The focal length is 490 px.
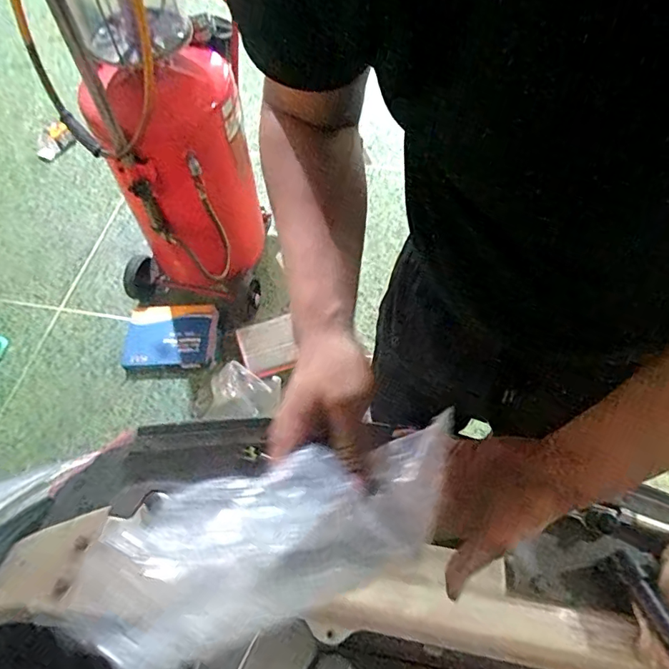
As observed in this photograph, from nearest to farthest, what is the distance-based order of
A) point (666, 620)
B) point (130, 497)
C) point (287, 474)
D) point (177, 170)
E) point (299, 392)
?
point (287, 474) → point (299, 392) → point (666, 620) → point (130, 497) → point (177, 170)

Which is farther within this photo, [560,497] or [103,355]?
[103,355]

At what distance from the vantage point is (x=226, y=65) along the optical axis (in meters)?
1.257

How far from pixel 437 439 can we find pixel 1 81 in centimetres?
280.6

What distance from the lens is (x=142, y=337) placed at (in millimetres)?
1509

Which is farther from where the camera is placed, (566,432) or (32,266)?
(32,266)

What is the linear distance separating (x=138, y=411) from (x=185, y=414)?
0.466ft

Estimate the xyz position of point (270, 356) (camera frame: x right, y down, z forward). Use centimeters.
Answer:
(-19.1, 6.5, 147.2)

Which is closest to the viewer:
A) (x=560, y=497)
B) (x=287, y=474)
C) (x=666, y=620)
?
(x=287, y=474)

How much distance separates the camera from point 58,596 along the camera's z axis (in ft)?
1.856

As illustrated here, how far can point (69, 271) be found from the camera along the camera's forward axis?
1715 mm

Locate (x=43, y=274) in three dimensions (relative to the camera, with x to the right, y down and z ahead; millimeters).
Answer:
(-1005, -209, 1703)

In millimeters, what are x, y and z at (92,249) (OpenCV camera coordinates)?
(-882, -309, 1795)

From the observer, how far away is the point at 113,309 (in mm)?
1651

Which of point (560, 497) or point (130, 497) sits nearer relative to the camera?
point (560, 497)

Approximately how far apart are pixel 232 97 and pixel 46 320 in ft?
3.125

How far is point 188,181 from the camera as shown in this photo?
1.214m

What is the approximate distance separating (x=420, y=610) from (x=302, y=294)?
1.295 ft

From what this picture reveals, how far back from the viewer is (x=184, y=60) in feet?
3.640

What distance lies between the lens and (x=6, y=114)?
2118 millimetres

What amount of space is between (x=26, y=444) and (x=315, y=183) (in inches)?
52.25

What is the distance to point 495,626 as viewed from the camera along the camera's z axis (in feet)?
1.819

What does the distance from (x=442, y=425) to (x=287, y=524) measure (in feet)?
0.497
